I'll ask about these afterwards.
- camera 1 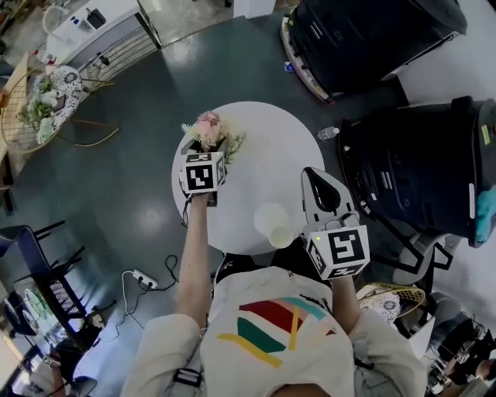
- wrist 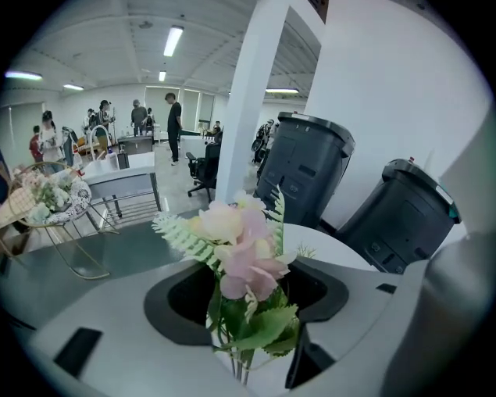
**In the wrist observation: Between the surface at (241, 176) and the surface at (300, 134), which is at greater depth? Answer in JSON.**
{"answer": "surface at (241, 176)"}

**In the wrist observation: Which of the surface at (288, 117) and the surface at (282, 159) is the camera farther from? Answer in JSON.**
{"answer": "surface at (282, 159)"}

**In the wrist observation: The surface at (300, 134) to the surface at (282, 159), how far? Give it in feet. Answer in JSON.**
{"answer_ft": 0.7}

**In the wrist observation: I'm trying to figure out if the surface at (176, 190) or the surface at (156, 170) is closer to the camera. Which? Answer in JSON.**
{"answer": "surface at (176, 190)"}

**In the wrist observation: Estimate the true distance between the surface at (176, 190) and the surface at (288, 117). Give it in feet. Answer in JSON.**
{"answer_ft": 6.4}

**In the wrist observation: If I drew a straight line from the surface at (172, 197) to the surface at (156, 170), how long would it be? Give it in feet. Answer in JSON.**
{"answer_ft": 4.1}

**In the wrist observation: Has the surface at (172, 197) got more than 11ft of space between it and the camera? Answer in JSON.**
{"answer": false}

